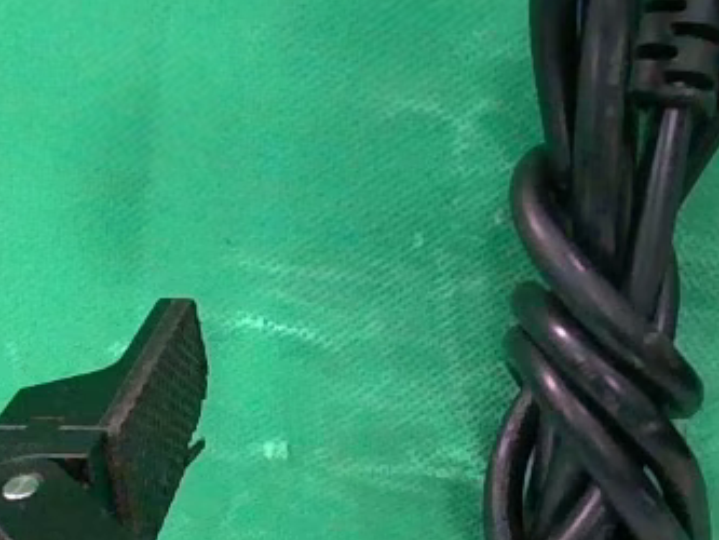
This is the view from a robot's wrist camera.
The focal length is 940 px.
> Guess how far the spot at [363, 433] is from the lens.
0.173m
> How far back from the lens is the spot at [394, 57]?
0.160m
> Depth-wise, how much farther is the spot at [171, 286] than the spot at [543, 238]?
0.041m
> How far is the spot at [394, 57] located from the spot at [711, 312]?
0.071m
